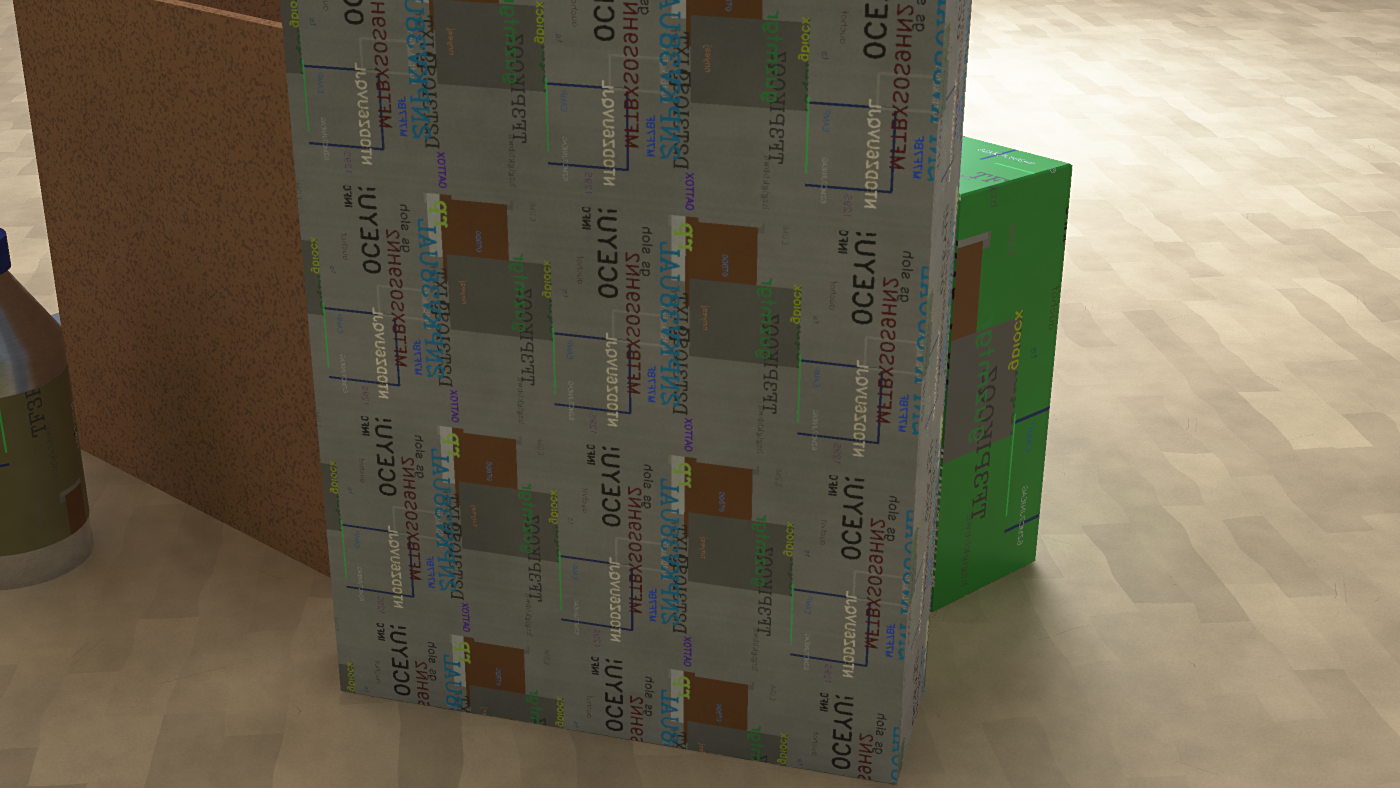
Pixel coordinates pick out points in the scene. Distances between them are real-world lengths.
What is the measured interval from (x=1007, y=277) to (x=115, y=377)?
0.392m

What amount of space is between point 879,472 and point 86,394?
1.382ft

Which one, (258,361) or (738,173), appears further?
(258,361)

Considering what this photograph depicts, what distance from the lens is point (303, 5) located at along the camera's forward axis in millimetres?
519

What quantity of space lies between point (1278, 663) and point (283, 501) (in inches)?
15.41

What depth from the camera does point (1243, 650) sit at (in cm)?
64.8

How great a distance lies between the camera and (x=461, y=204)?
1.739 ft

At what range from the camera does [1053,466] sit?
793mm

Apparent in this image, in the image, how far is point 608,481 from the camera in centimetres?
55.4

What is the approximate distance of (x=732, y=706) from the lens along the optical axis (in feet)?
1.883

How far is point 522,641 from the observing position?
1.926 feet

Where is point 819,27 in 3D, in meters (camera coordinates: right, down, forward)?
(0.033, -0.102, 0.479)

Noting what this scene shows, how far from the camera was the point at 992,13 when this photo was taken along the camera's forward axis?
1.793m

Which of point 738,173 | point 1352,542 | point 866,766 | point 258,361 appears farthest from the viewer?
point 1352,542

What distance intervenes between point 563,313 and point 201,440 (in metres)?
0.260

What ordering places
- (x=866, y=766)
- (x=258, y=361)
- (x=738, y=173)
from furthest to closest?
(x=258, y=361) → (x=866, y=766) → (x=738, y=173)

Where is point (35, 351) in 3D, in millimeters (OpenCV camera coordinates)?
(-253, -16, 659)

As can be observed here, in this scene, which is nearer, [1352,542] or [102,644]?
[102,644]

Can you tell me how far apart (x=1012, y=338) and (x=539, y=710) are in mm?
223

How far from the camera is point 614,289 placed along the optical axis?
0.527 m

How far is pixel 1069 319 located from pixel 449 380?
50.5 centimetres

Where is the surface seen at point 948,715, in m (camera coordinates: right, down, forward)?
(0.087, 0.113, 0.607)

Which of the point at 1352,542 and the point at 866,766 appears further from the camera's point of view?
the point at 1352,542
